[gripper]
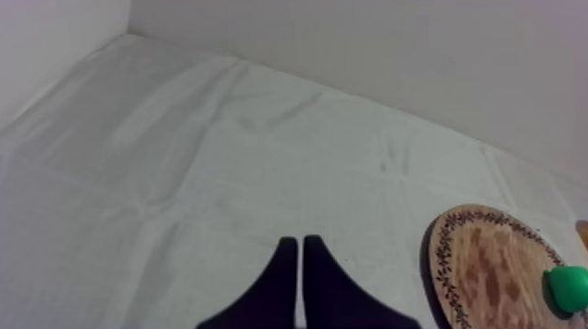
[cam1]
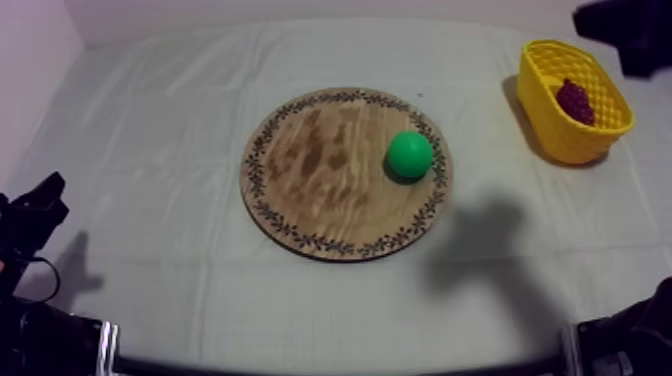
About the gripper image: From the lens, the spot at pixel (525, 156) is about 68 cm away.
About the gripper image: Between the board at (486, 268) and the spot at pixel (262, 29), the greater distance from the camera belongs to the spot at pixel (262, 29).
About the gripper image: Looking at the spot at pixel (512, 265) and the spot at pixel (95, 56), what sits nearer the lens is the spot at pixel (512, 265).
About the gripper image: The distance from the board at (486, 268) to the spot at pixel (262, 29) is 54 cm.
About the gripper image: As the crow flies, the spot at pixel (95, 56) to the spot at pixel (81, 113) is 19 cm.
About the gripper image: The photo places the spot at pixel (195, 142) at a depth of 44 cm.
